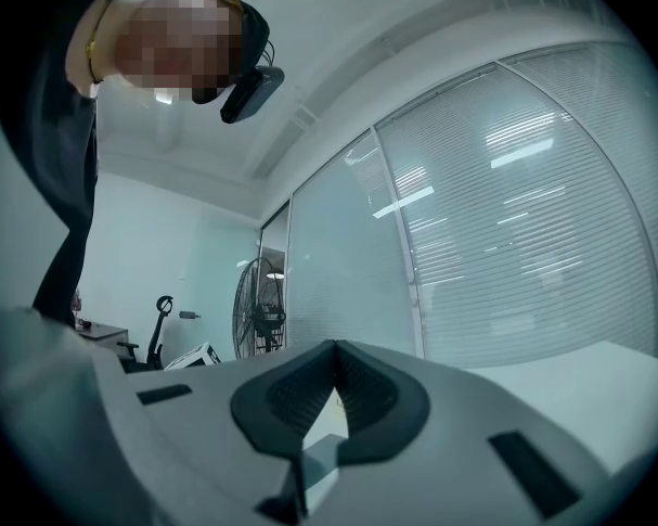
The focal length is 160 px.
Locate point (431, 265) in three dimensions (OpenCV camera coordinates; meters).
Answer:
(0.397, 0.008, 0.569)

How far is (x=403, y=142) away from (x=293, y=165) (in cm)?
129.5

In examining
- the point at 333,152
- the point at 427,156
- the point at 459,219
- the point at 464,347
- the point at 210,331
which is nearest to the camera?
the point at 464,347

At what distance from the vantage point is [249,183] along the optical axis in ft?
6.779

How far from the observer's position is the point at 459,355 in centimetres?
42.2

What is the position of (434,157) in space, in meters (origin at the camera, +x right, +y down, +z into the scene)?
(0.491, -0.496, 0.610)

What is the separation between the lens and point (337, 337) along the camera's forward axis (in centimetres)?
81.4

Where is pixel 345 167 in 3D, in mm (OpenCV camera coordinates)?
(110, -657, 1031)

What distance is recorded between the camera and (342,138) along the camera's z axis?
1113 millimetres

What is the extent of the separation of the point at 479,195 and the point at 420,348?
0.621m

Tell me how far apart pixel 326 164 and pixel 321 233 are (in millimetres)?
610

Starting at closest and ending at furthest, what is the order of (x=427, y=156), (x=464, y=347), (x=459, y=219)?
1. (x=464, y=347)
2. (x=459, y=219)
3. (x=427, y=156)

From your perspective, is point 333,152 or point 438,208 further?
point 333,152

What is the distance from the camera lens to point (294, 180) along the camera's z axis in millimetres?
1538

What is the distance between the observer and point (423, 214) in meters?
0.624

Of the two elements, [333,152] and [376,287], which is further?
[333,152]

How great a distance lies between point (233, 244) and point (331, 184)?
1305mm

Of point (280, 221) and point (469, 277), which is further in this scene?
point (280, 221)

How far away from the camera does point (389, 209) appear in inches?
29.24

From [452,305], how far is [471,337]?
0.129 meters

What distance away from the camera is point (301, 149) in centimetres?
159.6

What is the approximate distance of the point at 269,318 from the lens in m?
0.847

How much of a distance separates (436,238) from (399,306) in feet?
1.024
